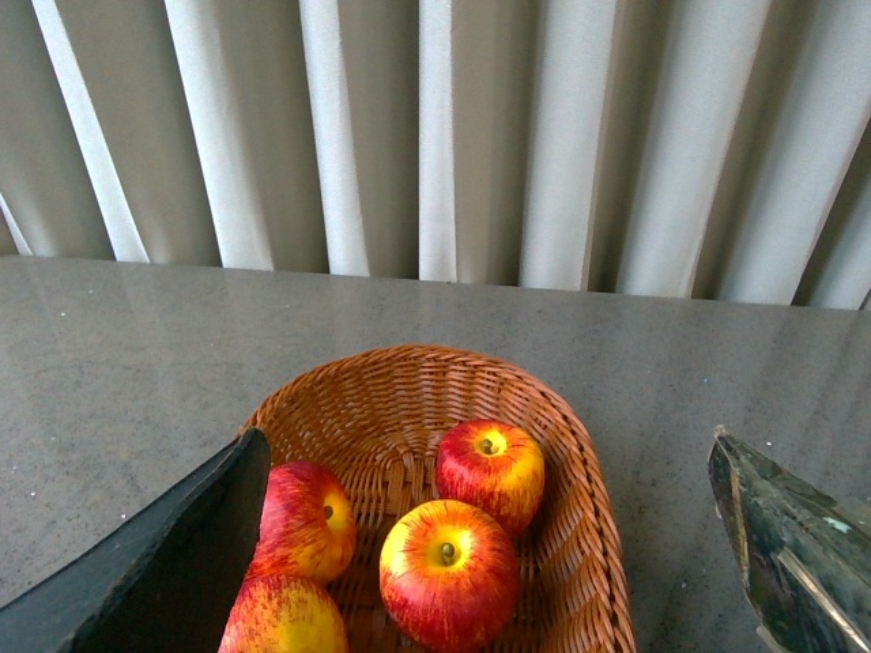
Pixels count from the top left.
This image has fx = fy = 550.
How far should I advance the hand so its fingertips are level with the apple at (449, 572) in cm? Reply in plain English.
Ignoring sideways offset, the apple at (449, 572) is ahead of the fingertips along the approach axis by 9.3 cm.

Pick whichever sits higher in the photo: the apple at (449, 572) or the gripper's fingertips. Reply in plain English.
The gripper's fingertips are higher in the photo.

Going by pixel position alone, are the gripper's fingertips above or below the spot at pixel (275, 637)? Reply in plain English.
In the picture, the gripper's fingertips are above the spot at pixel (275, 637).

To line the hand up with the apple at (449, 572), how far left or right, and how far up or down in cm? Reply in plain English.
The horizontal and vertical correction to target the apple at (449, 572) is 0.1 cm to the left and 16.3 cm down.

